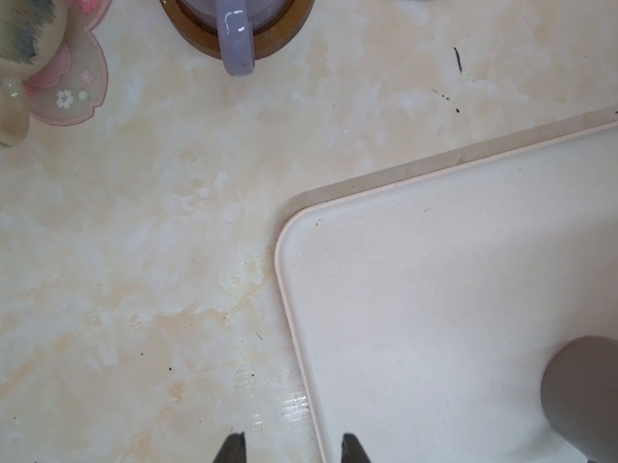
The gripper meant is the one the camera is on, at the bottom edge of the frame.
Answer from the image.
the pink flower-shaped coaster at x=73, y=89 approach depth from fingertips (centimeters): 20.2
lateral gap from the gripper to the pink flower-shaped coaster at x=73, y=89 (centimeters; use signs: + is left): 14.6
